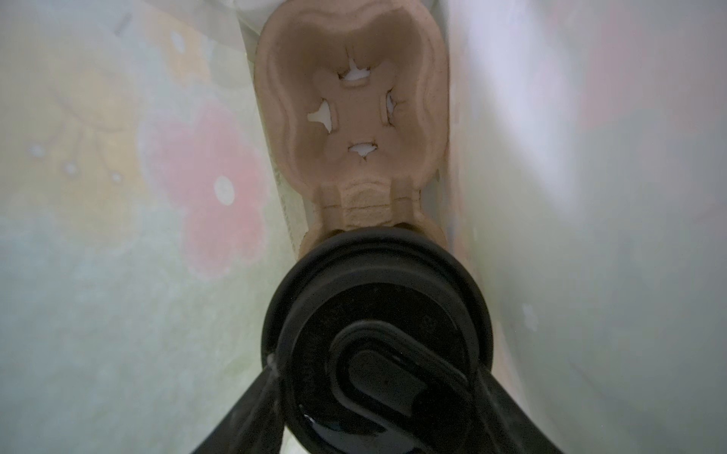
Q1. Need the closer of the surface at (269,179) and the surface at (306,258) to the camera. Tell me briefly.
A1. Should be the surface at (306,258).

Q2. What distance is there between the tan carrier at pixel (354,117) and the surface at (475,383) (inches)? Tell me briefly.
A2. Approximately 6.0 in.

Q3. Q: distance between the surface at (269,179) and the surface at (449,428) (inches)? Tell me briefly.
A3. My estimate is 5.4 in.

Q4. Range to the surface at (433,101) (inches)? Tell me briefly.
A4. The surface at (433,101) sits about 5.7 in away.

